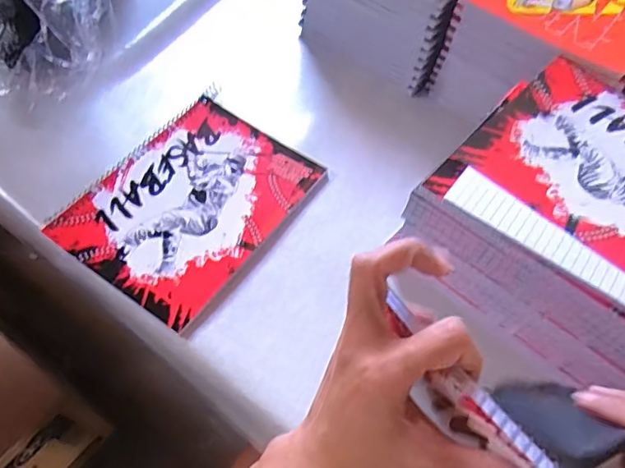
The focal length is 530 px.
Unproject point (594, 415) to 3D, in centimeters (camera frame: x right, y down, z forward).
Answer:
(14.5, 9.3, 27.2)

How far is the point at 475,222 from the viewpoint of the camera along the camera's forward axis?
349mm

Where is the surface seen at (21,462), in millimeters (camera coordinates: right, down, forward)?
(-423, 333, 771)

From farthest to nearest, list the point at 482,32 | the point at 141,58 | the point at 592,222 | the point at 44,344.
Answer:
the point at 44,344 → the point at 141,58 → the point at 482,32 → the point at 592,222

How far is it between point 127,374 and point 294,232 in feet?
2.785

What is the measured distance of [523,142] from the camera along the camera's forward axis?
383 mm

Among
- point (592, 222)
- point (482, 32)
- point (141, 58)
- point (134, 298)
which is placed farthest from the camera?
point (141, 58)

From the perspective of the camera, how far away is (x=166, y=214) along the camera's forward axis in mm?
444

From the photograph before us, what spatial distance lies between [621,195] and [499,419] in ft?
0.693

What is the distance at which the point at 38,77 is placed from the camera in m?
0.475

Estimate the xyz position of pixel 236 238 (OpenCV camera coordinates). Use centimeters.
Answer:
(-6.3, 0.4, 43.8)

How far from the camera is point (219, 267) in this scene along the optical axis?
42.2cm

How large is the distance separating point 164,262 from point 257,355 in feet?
0.347

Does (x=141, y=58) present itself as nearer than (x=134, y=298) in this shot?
No

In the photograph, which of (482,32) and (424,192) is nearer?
(424,192)

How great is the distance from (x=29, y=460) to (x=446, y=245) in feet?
2.421

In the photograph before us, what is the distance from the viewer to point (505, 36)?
447mm

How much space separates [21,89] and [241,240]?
0.250m

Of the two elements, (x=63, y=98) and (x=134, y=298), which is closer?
(x=134, y=298)

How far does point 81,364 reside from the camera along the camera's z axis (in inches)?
43.44

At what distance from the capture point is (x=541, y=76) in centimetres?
41.3

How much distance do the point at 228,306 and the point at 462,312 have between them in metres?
0.181

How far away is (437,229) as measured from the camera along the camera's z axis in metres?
0.374
